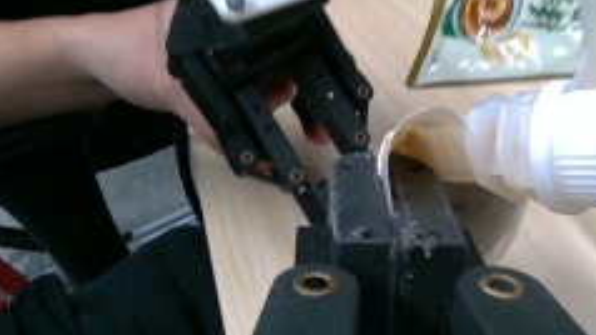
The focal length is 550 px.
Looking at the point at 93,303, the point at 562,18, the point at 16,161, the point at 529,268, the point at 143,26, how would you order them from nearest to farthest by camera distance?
1. the point at 529,268
2. the point at 143,26
3. the point at 562,18
4. the point at 93,303
5. the point at 16,161

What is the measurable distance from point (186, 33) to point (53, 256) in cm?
36.9

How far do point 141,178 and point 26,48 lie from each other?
4.228 feet

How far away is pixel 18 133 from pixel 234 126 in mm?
241

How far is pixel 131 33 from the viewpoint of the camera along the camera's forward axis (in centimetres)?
29.9

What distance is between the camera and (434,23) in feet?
1.243

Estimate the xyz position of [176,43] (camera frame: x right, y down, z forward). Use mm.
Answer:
(-52, -54, 238)

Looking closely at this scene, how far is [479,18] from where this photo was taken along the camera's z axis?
1.150ft

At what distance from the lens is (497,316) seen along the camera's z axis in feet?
0.207

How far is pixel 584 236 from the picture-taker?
23.1 cm

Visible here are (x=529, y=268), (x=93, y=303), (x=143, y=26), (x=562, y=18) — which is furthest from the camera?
(x=93, y=303)

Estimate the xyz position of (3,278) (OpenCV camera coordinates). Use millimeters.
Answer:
(-599, 227, 1140)

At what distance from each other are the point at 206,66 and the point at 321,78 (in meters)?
0.053

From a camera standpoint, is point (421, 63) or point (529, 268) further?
point (421, 63)

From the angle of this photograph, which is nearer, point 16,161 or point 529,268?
point 529,268

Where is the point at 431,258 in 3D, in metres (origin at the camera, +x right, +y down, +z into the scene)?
(0.018, 0.013, 0.074)

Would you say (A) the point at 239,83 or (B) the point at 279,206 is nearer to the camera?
(A) the point at 239,83

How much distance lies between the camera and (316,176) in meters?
0.327

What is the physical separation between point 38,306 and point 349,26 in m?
0.316

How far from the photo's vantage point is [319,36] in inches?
10.00

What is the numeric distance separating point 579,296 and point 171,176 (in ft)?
4.631

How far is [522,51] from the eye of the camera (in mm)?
325

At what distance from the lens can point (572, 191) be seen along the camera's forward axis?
0.078m
